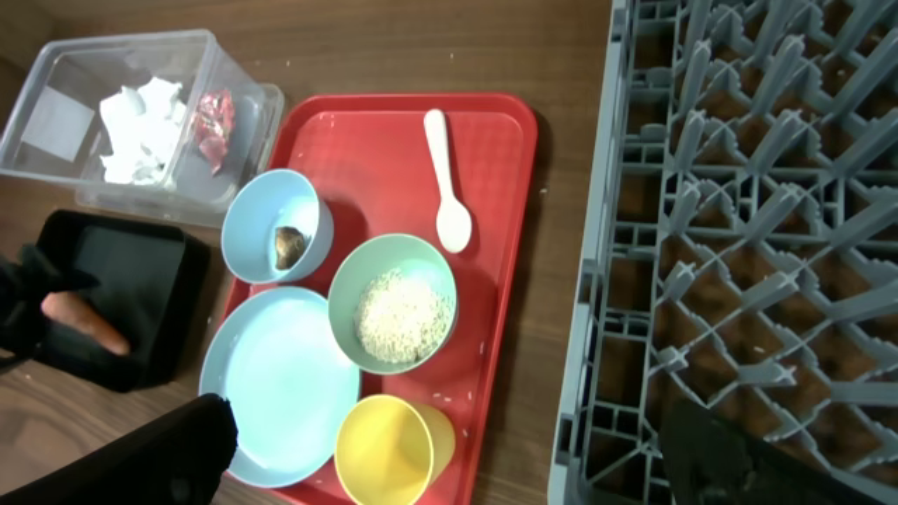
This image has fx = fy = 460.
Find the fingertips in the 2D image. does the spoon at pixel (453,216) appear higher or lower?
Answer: higher
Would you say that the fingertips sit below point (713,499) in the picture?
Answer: no
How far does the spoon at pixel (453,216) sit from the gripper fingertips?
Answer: about 337 millimeters
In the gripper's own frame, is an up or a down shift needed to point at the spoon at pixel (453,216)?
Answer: down
